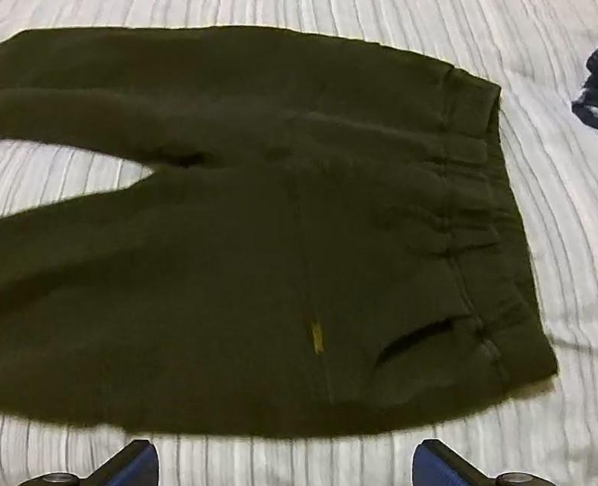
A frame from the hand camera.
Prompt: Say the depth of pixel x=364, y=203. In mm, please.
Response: 445 millimetres

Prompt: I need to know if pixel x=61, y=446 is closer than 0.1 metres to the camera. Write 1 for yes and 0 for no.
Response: 0

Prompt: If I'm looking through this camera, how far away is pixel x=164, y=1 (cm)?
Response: 69.2 centimetres

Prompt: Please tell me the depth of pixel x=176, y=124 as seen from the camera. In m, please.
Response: 0.523 metres

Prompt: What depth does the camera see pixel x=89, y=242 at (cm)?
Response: 44.2 centimetres

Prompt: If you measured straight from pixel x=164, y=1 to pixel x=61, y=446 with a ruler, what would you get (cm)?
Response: 57.0 centimetres

